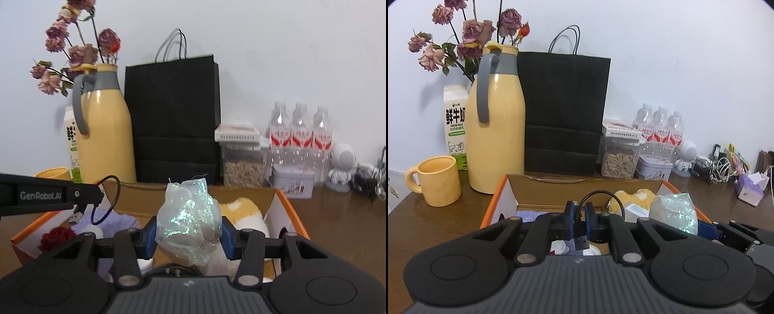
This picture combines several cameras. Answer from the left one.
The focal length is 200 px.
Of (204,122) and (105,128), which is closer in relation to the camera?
(105,128)

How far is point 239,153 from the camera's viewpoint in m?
0.455

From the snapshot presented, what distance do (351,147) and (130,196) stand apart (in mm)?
572

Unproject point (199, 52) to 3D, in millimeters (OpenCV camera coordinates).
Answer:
(19, -306, 540)

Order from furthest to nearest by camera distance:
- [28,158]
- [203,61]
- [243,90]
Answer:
[28,158] > [243,90] > [203,61]

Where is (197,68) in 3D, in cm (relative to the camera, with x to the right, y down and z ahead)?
(1.1, -20.8, 44.5)

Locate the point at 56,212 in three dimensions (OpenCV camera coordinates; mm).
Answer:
(-196, 76, 236)

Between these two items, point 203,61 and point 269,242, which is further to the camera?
point 203,61

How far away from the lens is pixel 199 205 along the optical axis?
4.87 inches

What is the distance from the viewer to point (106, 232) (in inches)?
8.82

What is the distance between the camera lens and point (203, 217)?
11.8cm

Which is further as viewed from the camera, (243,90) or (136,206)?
(243,90)

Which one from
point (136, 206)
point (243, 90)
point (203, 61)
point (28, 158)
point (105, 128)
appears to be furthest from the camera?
point (28, 158)

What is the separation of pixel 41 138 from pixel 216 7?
0.916 meters

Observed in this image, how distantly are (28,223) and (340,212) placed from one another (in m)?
0.672

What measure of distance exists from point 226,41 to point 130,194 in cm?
48.2

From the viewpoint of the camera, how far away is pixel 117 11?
55.4 centimetres

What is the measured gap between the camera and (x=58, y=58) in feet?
2.148

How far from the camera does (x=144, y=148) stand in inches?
20.73

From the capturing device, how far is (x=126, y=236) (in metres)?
0.086

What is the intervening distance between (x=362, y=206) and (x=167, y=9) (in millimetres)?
782

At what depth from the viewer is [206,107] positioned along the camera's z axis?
458mm

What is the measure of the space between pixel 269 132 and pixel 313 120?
0.145 meters
